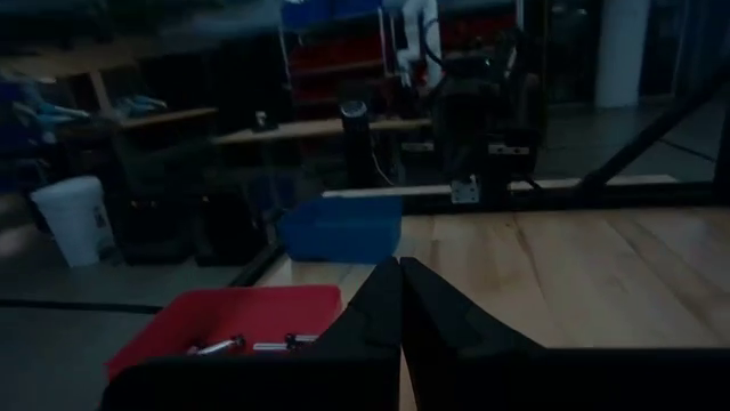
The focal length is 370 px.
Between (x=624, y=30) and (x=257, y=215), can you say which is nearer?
(x=257, y=215)

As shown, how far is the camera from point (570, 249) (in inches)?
20.91

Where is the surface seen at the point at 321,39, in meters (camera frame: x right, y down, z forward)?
(-0.472, -1.718, 3.724)

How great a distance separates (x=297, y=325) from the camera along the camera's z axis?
39.6 cm

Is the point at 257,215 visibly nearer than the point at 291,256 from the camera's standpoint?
No

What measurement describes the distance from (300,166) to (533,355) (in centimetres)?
381.0

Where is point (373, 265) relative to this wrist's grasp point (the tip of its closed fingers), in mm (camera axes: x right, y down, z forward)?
(-1, 65, 446)

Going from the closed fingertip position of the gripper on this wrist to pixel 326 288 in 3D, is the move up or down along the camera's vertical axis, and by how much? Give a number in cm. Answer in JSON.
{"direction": "down", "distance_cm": 6.3}

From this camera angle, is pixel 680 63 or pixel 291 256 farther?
pixel 680 63

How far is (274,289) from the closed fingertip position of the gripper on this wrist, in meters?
0.314

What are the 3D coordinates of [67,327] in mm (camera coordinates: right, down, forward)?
(-1685, 662, 2051)

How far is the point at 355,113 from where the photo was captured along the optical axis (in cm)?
180.0

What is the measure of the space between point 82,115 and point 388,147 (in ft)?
9.487

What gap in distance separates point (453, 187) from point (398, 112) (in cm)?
252.0

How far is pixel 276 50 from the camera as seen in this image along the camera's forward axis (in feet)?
12.184

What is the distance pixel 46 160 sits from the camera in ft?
10.693

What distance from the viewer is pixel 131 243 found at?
2.828 m

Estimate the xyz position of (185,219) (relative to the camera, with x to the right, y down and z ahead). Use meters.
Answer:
(-1.326, 0.077, 2.674)

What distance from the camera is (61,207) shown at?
8.828 ft

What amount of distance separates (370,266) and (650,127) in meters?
0.514

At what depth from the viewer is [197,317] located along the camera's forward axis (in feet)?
1.349

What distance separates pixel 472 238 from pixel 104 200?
3201 mm

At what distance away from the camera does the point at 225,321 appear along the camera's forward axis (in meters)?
0.409

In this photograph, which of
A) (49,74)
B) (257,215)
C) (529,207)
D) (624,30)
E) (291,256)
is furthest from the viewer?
(624,30)

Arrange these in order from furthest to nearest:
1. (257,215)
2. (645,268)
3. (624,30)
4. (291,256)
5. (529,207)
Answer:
(624,30)
(257,215)
(529,207)
(291,256)
(645,268)

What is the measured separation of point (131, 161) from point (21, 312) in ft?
4.751

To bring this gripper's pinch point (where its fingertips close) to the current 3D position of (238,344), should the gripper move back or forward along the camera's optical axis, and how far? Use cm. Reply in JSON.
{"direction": "forward", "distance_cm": 29.4}
